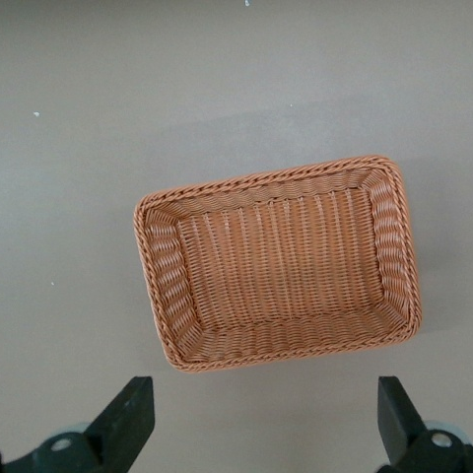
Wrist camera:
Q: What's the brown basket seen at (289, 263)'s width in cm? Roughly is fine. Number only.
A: 24
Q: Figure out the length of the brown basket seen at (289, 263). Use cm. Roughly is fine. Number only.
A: 34
